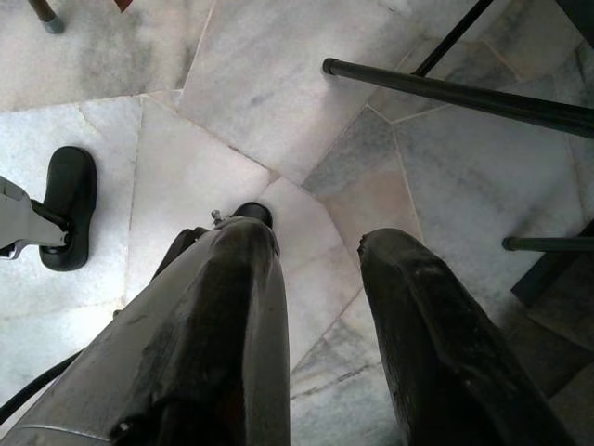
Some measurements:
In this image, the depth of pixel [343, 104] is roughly 0.606 metres.
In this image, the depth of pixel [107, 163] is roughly 0.595 metres.
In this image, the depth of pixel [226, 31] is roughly 0.581 metres.
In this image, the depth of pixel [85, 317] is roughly 0.622 metres.
